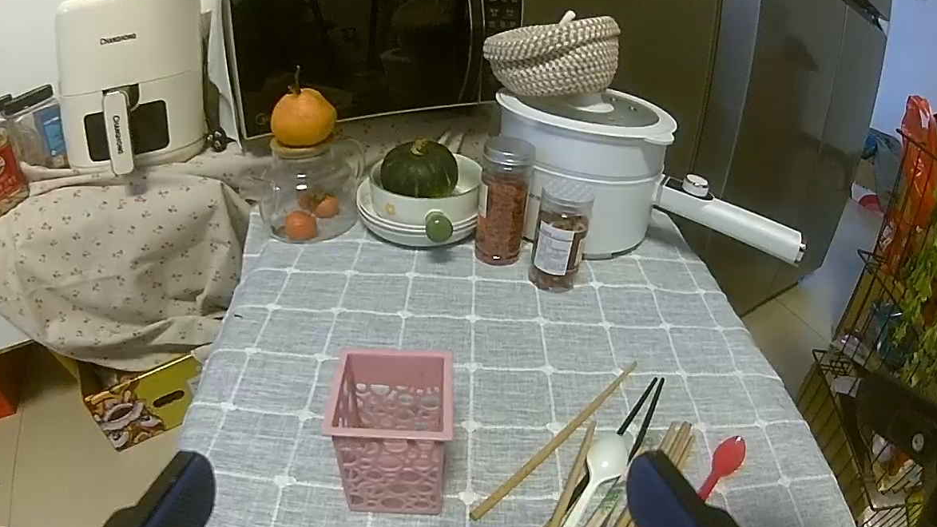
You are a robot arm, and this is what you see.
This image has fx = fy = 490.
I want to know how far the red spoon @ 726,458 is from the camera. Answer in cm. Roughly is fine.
35 cm
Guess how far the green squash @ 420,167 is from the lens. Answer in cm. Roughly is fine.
58 cm
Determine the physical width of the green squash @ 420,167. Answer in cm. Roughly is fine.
10 cm
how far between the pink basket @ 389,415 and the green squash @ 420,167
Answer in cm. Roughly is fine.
34 cm
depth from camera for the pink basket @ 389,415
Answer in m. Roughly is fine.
0.36 m
